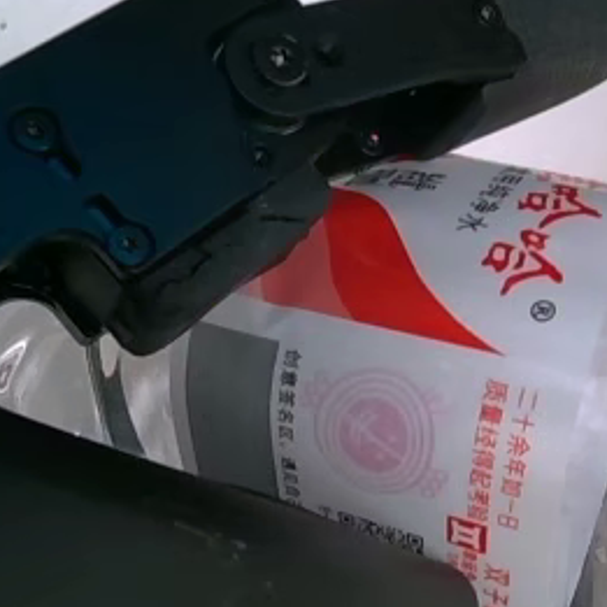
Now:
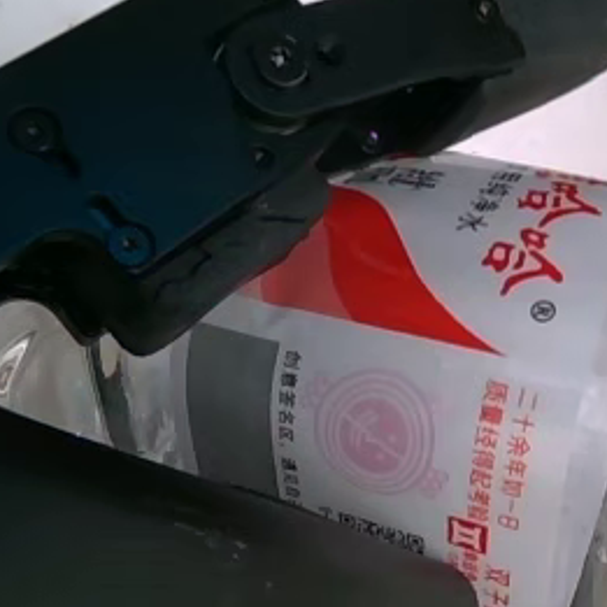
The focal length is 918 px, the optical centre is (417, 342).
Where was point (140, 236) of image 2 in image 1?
on the gripper
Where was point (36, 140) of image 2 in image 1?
on the gripper
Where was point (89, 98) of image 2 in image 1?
on the gripper
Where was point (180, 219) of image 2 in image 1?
on the gripper
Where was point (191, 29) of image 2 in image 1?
on the gripper
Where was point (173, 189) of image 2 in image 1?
on the gripper
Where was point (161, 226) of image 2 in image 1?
on the gripper
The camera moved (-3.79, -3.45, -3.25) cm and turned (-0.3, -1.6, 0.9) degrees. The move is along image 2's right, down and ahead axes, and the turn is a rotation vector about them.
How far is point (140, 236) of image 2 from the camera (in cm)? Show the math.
Same point in image 1: it moves with the camera, so can't triangulate
Depth by eye ~ 7.4 cm
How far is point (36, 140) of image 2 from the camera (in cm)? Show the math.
Same point in image 1: it moves with the camera, so can't triangulate
Depth by eye ~ 7.1 cm
